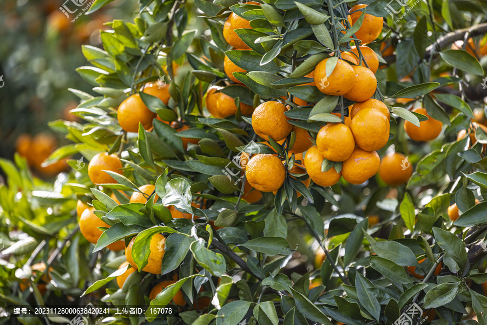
what is distance of the ripe orange at [234, 25] to the camera
Options: 37.8 centimetres | 60.4 centimetres | 96.3 centimetres | 153.6 centimetres
Answer: 60.4 centimetres
What size is the ripe orange at [234, 25] along its longest edge?
Options: 2.9 centimetres | 6.0 centimetres
Answer: 6.0 centimetres
What is the direct line distance between the orange fruit at [93, 230] and the green leaf at [269, 246]?
Options: 25.5 centimetres | 54.8 centimetres
Answer: 25.5 centimetres
